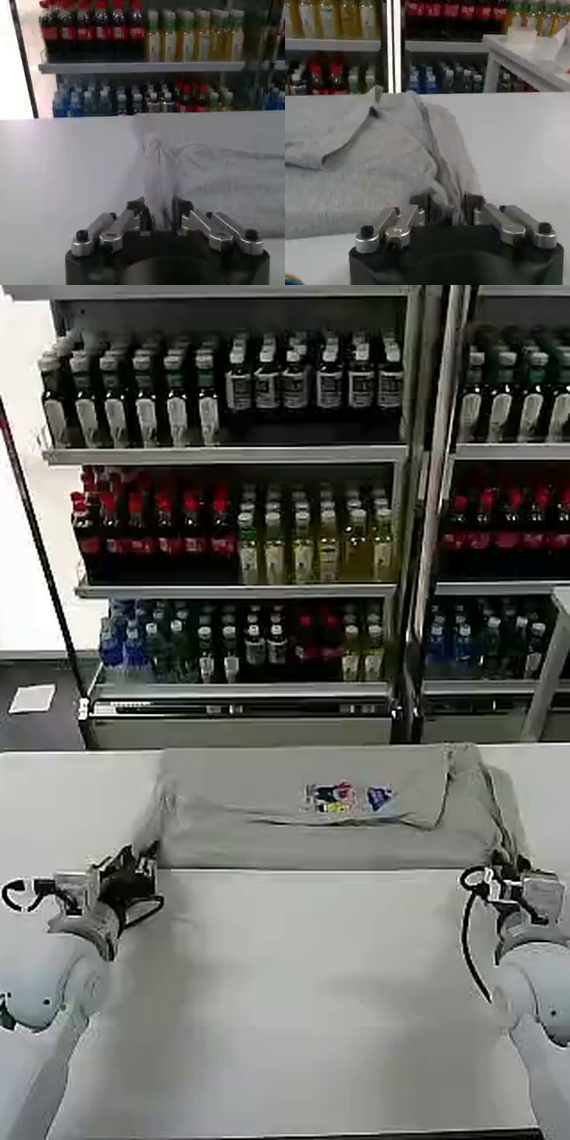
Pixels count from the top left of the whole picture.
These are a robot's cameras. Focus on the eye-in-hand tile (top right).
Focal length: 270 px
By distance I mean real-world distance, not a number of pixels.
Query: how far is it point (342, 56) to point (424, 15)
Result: 36.6 cm
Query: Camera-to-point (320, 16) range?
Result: 97.5 cm
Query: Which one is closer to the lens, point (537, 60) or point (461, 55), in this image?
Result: point (537, 60)
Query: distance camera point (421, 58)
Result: 117.2 cm
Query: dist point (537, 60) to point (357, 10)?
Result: 67.8 cm
